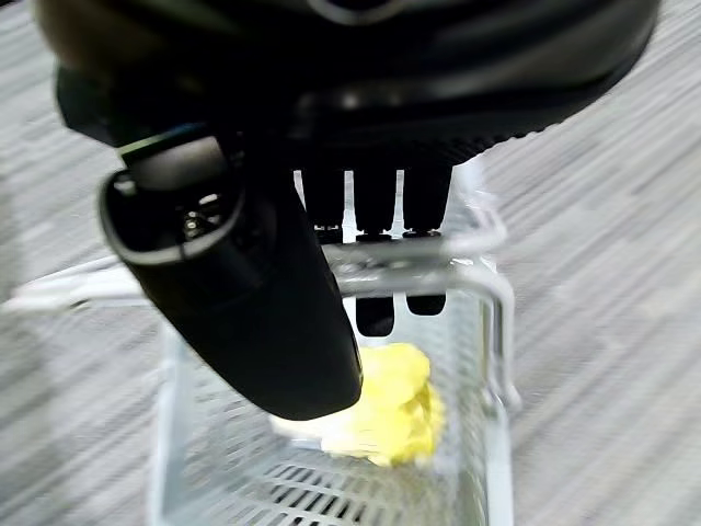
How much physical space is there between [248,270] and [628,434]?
0.707 meters

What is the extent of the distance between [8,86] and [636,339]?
1.897 m

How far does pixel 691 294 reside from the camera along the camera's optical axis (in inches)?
24.03

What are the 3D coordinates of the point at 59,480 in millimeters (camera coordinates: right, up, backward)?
(-513, -369, -580)

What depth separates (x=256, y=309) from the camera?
6.7cm

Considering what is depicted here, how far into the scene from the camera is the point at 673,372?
558mm

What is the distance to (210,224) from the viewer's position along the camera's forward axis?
0.059 meters

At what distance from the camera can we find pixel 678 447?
51.0 cm

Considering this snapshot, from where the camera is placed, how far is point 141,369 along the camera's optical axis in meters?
0.658

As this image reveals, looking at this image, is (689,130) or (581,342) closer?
(581,342)

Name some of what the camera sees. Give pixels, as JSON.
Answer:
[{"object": "yellow leafy vegetable", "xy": [383, 416]}]

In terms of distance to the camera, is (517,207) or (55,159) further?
(55,159)

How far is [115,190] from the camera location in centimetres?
6.1

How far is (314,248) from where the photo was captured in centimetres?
7.3

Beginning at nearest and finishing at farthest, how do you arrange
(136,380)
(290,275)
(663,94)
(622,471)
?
1. (290,275)
2. (622,471)
3. (136,380)
4. (663,94)

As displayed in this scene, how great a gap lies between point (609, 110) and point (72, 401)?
138.2cm

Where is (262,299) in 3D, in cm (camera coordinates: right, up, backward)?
(-1.7, -0.5, -6.7)

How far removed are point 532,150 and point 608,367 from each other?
1.687 ft
